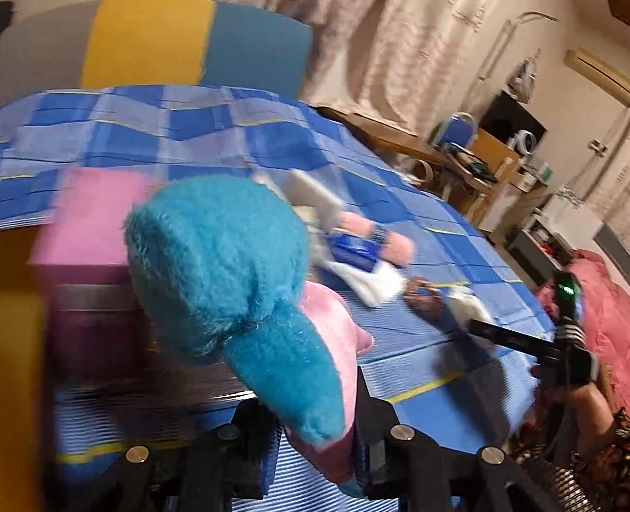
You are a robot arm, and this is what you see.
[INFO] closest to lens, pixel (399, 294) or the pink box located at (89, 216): The pink box located at (89, 216)
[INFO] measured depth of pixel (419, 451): 59 mm
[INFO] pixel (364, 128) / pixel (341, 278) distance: 885 mm
